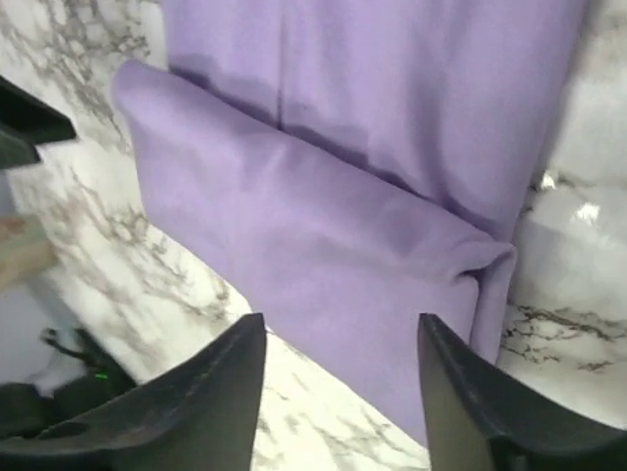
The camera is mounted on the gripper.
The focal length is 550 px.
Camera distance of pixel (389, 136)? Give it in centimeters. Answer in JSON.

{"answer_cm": 20.6}

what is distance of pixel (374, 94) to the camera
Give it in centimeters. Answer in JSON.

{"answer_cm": 21.0}

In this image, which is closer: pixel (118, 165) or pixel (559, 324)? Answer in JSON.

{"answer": "pixel (559, 324)"}

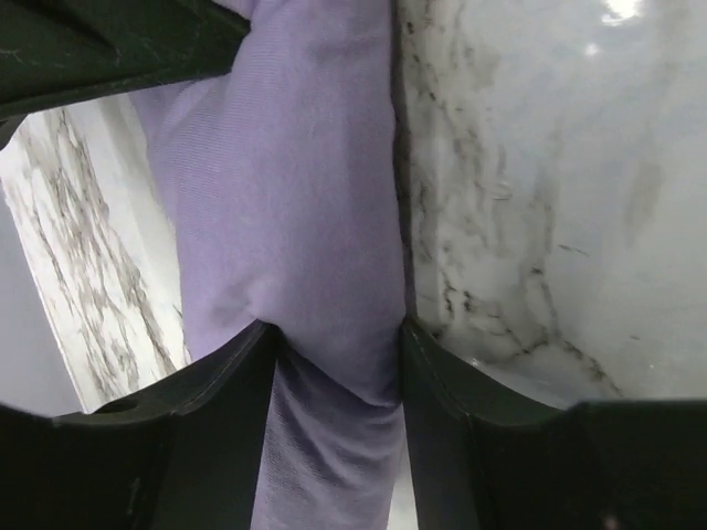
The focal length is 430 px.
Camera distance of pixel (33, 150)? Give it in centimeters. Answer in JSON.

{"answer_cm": 32.7}

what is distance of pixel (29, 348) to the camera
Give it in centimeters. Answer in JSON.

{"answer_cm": 47.5}

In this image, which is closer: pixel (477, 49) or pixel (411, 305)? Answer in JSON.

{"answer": "pixel (477, 49)"}

